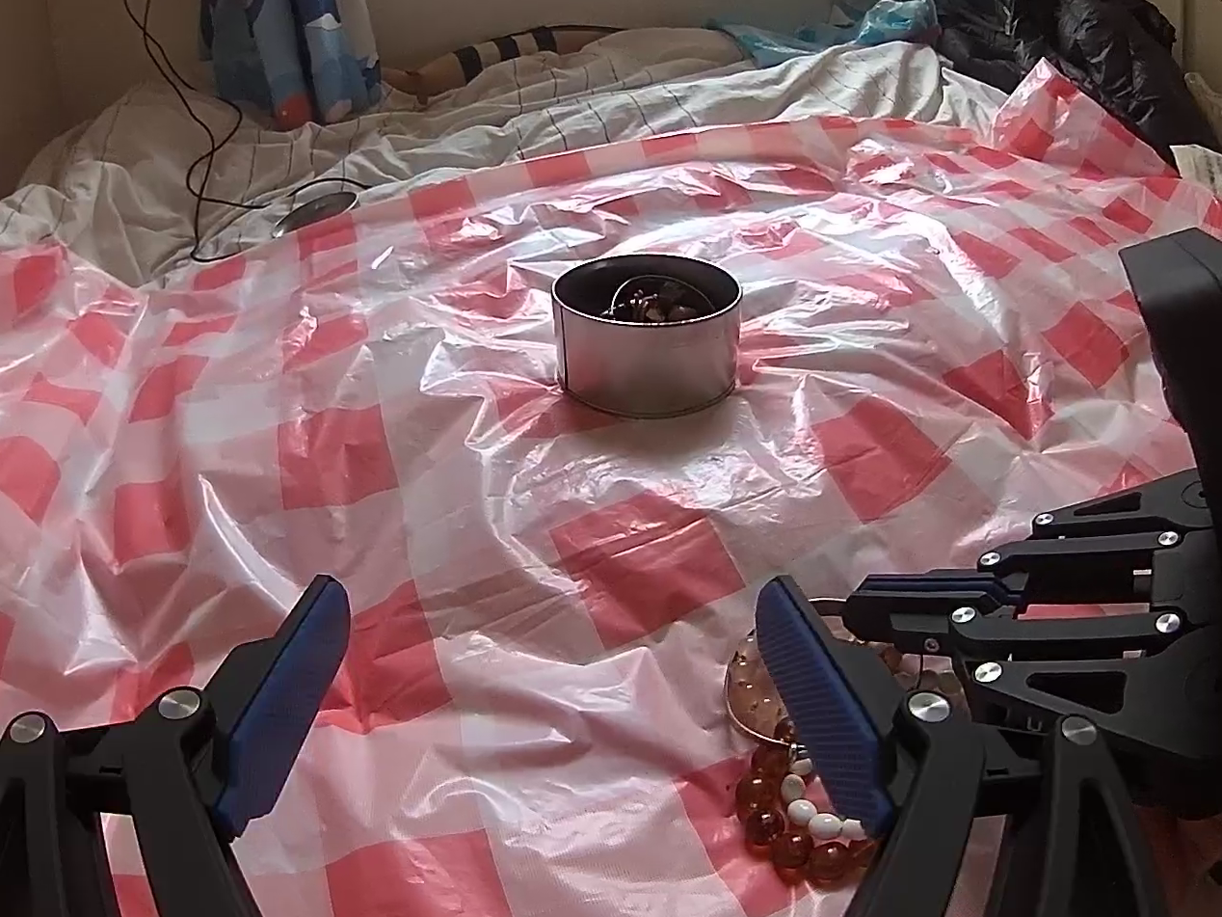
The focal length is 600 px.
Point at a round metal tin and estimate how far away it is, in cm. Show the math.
Location: (648, 367)
Endpoints: (555, 336), (739, 336)
Size in pixels = 739 - 555 = 184 px
Actual size ≈ 9.1 cm
Depth = focal length · actual size / size in pixels = 600 · 9.1 / 184 = 29.7 cm
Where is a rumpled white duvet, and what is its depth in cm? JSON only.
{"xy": [516, 117], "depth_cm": 73.2}
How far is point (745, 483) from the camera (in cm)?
23.2
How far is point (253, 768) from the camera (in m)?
0.07
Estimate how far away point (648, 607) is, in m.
0.20
